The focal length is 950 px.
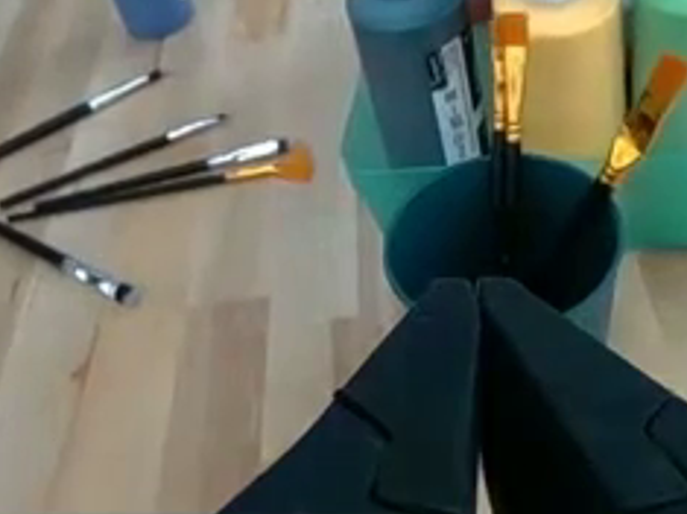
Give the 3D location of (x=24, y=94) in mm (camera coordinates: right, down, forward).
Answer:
(-210, -109, 635)

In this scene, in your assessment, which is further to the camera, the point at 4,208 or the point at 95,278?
the point at 4,208

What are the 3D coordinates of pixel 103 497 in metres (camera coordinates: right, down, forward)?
(-0.101, 0.101, 0.421)

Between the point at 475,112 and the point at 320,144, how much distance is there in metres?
0.157

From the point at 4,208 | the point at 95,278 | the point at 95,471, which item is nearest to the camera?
the point at 95,471

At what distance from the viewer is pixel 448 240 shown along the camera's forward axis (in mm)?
353

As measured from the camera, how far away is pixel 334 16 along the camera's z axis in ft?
2.021

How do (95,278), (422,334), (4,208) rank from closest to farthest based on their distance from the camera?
1. (422,334)
2. (95,278)
3. (4,208)

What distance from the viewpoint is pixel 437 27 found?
14.25 inches

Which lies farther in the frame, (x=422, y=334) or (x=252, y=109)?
(x=252, y=109)

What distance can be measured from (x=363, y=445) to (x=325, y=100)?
50.5cm

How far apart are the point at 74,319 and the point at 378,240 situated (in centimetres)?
15.8

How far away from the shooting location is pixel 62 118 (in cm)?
60.2

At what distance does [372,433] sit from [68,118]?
569mm

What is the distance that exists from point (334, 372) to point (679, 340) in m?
0.152

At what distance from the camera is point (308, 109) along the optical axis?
0.558m

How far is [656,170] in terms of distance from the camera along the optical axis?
1.296 ft

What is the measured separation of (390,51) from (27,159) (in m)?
0.304

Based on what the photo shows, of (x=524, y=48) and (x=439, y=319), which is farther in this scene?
(x=524, y=48)

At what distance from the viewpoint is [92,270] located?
0.508 meters

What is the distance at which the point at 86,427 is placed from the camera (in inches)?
17.59

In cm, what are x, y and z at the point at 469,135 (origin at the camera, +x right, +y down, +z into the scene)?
(5.4, -5.2, 40.1)

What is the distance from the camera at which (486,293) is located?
99mm
